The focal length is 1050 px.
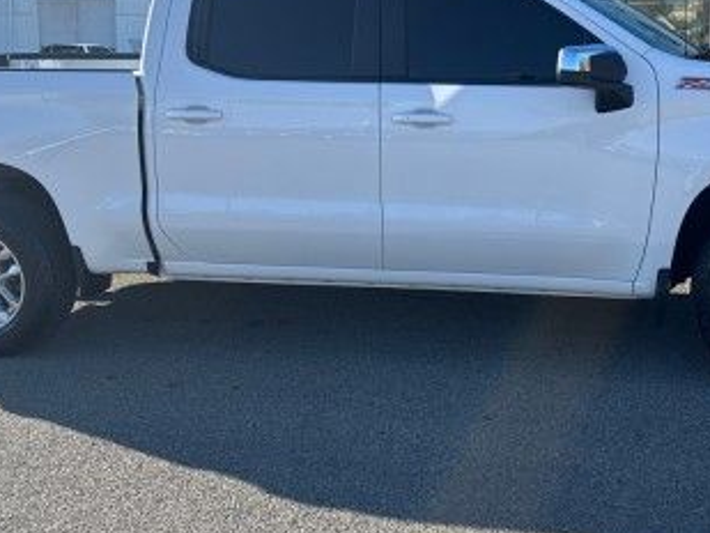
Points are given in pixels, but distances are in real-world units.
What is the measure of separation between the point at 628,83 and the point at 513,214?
0.81m

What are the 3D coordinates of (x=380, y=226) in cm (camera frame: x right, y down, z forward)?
(13, -20, 511)

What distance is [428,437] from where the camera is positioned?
4506 mm

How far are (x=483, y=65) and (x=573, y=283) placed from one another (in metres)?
1.13

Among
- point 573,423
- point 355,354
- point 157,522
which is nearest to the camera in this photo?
point 157,522

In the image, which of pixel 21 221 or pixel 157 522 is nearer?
pixel 157 522

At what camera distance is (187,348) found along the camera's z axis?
5863 mm

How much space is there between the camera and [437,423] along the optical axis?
465 centimetres

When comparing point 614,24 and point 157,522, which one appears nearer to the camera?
point 157,522

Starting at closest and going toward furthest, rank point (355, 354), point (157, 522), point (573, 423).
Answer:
point (157, 522) → point (573, 423) → point (355, 354)

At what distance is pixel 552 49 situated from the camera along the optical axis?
15.9 feet

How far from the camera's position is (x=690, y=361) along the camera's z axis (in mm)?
5287

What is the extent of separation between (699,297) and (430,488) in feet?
5.39

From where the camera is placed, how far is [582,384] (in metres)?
5.02

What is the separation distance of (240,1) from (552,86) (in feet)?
5.52

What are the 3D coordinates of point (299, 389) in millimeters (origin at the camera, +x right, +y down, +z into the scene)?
(-255, 577, 5144)

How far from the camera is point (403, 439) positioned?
4492mm

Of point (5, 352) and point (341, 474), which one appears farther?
point (5, 352)

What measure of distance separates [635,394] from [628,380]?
189 mm

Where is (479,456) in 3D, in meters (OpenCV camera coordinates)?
(0.50, 0.76, 4.30)

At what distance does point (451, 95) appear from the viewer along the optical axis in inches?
194

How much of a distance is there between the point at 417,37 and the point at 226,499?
2352mm

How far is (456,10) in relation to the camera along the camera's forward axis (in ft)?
16.5
